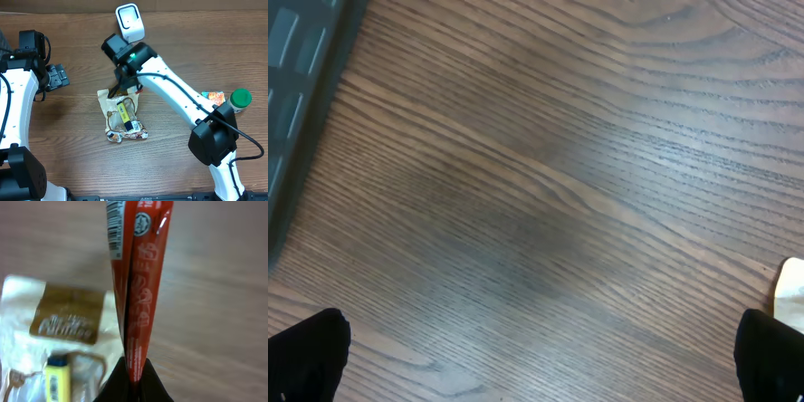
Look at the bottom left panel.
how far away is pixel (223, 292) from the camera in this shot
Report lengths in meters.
The distance between the lens and pixel (223, 292) is 0.230 m.
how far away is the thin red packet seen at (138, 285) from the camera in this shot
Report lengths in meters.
The distance between the lens and the thin red packet seen at (138, 285) is 0.069 m.
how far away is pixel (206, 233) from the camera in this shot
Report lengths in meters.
The distance between the lens and pixel (206, 233) is 0.220 m.
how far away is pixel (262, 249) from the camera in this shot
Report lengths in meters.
The distance between the lens and pixel (262, 249) is 0.229 m.
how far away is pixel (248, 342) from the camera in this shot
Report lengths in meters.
The distance between the lens and pixel (248, 342) is 0.241 m.
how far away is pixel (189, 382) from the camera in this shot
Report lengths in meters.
The distance between the lens and pixel (189, 382) is 0.239 m.
